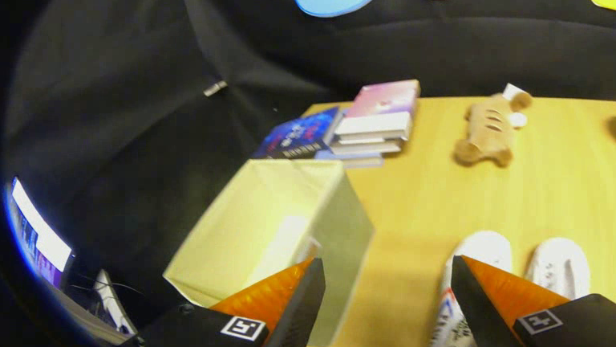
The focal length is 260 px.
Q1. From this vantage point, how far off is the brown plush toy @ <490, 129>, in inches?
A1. I'd say 15.5 in.

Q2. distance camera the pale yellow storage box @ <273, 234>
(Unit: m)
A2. 0.526 m, roughly.

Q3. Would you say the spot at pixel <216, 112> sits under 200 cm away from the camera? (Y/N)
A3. Y

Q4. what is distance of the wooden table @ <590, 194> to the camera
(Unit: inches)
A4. Maybe 9.1 in.

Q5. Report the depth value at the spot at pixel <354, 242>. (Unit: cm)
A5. I'd say 37.1 cm.

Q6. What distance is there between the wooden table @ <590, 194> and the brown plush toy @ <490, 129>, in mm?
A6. Around 240 mm.

